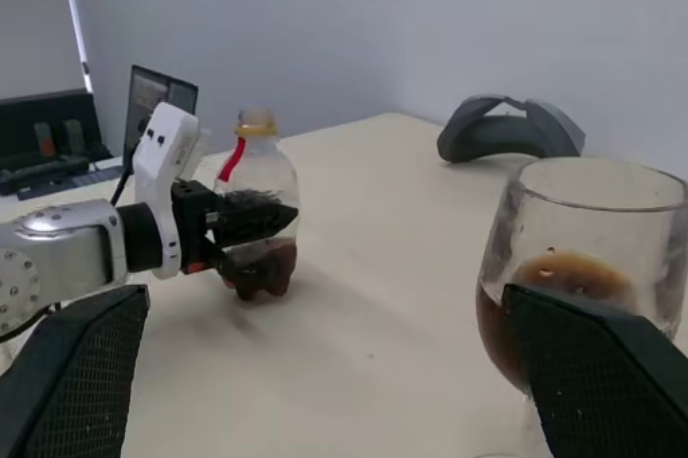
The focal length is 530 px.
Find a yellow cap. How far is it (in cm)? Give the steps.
Pixel: (257, 122)
Edges: (238, 122), (274, 122)
Size in the image = 274 − 238 = 36 px
Physical size ≈ 2.6 cm
Distance from the camera = focal length × physical size ÷ size in the image = 530 × 2.6 ÷ 36 = 38.3 cm
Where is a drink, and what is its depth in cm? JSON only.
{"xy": [552, 263], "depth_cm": 17.4}
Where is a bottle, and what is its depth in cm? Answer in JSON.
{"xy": [257, 171], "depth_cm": 38.6}
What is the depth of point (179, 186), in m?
0.362
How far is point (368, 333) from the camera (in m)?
0.385
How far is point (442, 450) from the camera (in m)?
0.295
